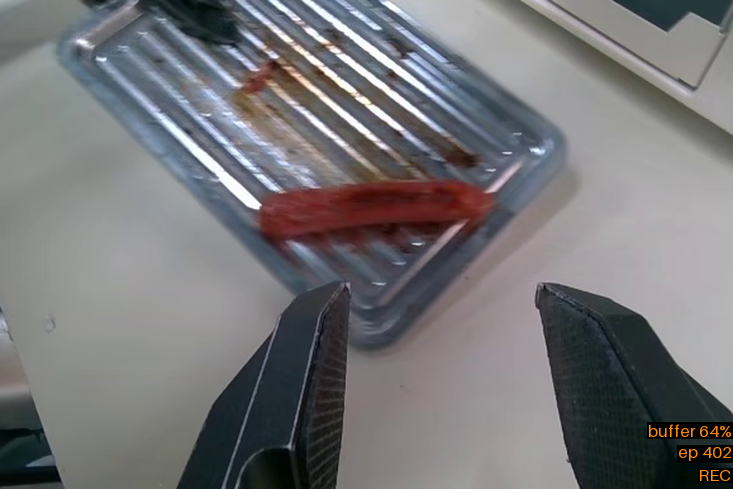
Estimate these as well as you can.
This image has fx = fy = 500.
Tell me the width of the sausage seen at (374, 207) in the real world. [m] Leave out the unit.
0.020
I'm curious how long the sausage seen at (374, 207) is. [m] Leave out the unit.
0.110
